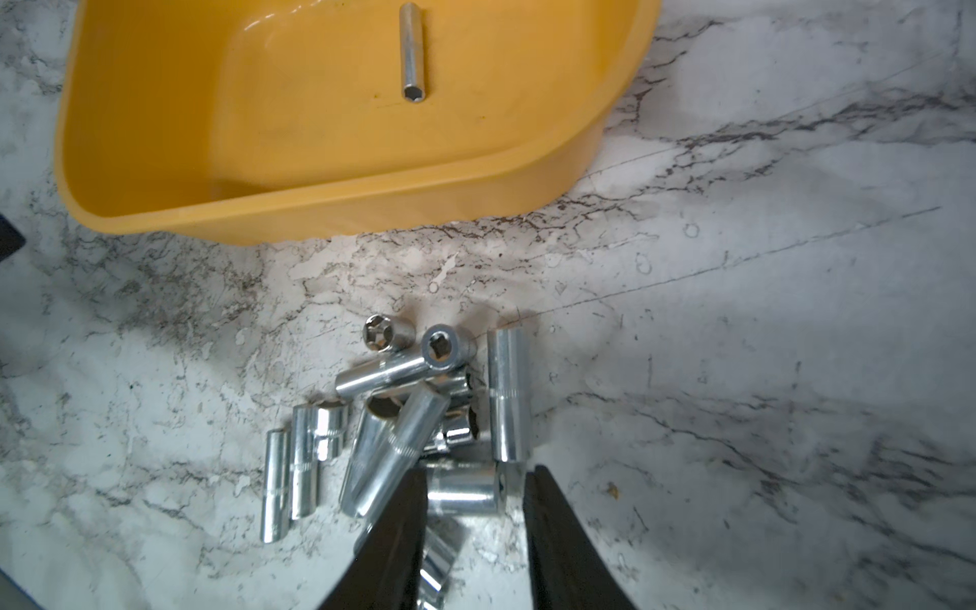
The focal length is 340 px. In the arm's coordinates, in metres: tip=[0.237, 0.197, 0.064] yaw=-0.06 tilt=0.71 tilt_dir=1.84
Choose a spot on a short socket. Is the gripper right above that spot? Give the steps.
Short socket: pixel (462, 494)
Where the gripper would land: (507, 456)
Error right in the picture ≈ -0.017 m
Error up in the picture ≈ -0.014 m
Picture right, in the arm's axes = (cos(yaw), sin(yaw)) = (cos(-0.06), sin(-0.06)) = (0.998, -0.060)
Picture up, in the arm's axes = (-sin(yaw), cos(yaw)) = (0.060, 0.998)
Move = error right × picture right + error up × picture up = -0.017 × (0.998, -0.060) + (-0.014) × (0.060, 0.998) = (-0.018, -0.013) m
Target = tip + move = (0.237, 0.197) + (-0.018, -0.013) = (0.219, 0.184) m
Length of the move = √((-0.018)² + (-0.013)²) = 0.022 m
Lined up (within 0.02 m)? 0.022 ≥ 0.02, so no
